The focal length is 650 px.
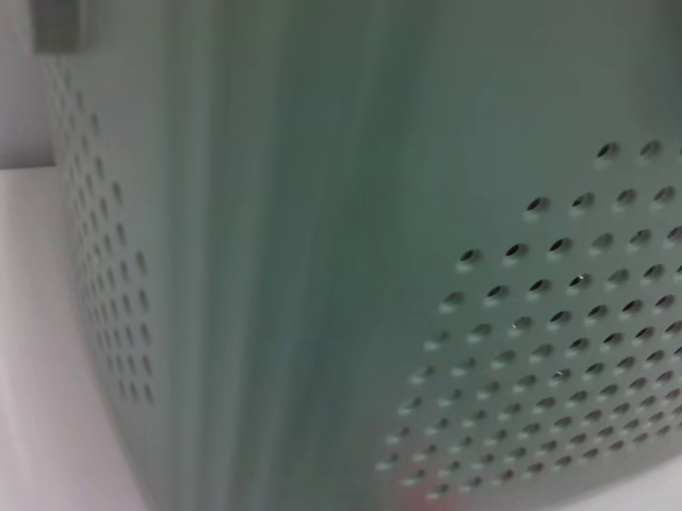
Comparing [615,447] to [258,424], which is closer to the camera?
[258,424]

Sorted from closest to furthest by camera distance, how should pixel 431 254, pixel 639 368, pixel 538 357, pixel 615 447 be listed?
pixel 431 254 → pixel 538 357 → pixel 639 368 → pixel 615 447

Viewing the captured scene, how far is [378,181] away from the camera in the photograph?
99 mm

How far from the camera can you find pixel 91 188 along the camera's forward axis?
0.153 m

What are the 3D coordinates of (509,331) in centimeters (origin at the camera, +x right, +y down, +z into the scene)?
(3.7, 1.5, 13.7)

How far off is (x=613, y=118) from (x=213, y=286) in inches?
2.89

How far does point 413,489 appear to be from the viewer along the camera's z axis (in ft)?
0.551

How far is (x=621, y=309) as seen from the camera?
0.485 ft

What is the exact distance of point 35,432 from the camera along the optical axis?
0.210m

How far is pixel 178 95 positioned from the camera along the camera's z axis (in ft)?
0.326

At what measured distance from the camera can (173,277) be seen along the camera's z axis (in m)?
0.122

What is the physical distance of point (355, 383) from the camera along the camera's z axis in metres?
0.130

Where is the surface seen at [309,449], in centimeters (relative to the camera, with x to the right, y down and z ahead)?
(-0.5, 4.1, 14.0)

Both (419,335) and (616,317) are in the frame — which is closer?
(419,335)

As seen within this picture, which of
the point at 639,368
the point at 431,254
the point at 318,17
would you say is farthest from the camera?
the point at 639,368

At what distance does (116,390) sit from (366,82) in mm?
138

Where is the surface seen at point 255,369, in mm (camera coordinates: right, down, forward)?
(-15, 21, 124)

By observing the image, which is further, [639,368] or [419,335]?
[639,368]

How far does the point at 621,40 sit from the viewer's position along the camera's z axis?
9.8cm

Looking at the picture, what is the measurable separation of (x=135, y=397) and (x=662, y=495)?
188 mm

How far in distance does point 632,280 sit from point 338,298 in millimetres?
70

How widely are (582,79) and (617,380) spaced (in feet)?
0.321

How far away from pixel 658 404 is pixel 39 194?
265 millimetres
